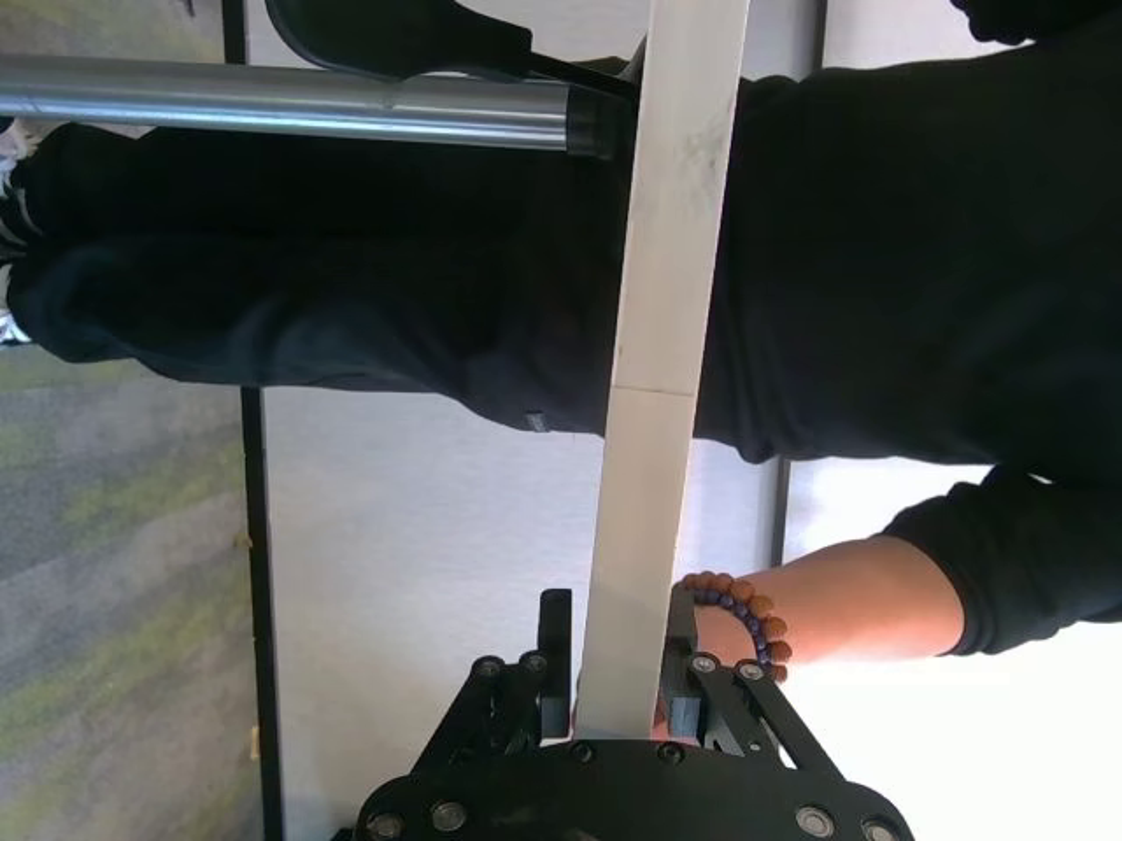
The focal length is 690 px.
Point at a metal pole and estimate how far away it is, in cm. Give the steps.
Location: (430, 109)
Edge pixels: (281, 132), (285, 69)
Apparent span = √((285 - 281)² + (132 - 69)²) = 63 px
Physical span ≈ 2.6 cm
Distance = focal length · physical span / apparent span = 690 · 2.6 / 63 = 28.5 cm
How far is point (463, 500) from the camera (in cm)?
128.8
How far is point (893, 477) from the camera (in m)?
1.14
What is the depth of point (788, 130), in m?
0.54
